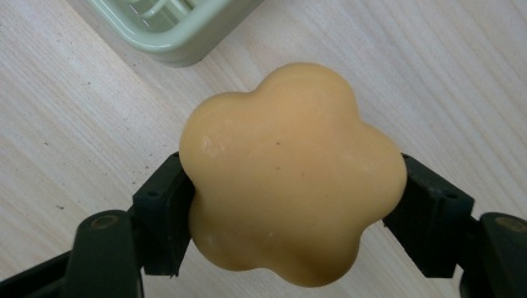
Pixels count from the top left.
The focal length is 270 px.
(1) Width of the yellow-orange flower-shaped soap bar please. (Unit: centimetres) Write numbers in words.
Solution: six centimetres
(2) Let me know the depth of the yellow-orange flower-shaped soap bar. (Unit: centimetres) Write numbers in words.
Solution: seven centimetres
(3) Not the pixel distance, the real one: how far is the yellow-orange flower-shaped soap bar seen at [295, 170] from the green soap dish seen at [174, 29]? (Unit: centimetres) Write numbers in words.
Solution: eight centimetres
